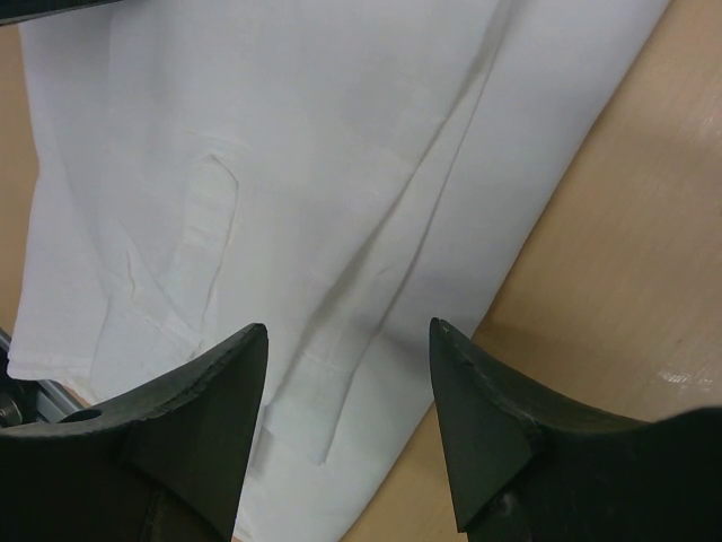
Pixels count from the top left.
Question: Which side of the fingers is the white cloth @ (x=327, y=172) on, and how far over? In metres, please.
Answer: left 0.007 m

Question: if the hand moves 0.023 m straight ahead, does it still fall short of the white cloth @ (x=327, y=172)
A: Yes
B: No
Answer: A

